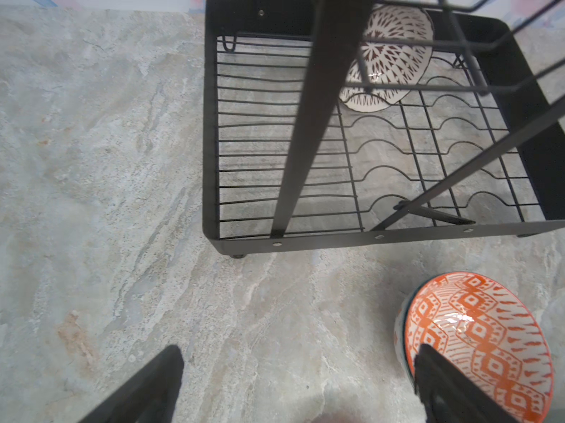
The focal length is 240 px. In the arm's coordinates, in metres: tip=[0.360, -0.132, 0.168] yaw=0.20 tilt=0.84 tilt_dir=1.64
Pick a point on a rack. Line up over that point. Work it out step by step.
Rack: pixel (303, 165)
Going straight down, the gripper lands at: (277, 331)
Offset right in the image ≈ 0.000 m
Offset up in the image ≈ 0.069 m
Image right, in the arm's axes = (cos(yaw), sin(yaw)) = (cos(0.20), sin(0.20)) = (0.980, 0.199)
Image up, in the arm's axes = (-sin(yaw), cos(yaw)) = (-0.199, 0.980)
Move = offset right × image right + offset up × image up = 0.000 × (0.980, 0.199) + 0.069 × (-0.199, 0.980) = (-0.014, 0.068) m
New position = tip + move = (0.360, -0.132) + (-0.014, 0.068) = (0.346, -0.064) m
Distance to move = √((-0.014)² + 0.068²) = 0.069 m
Already lined up (within 0.02 m)? 0.069 ≥ 0.02, so no
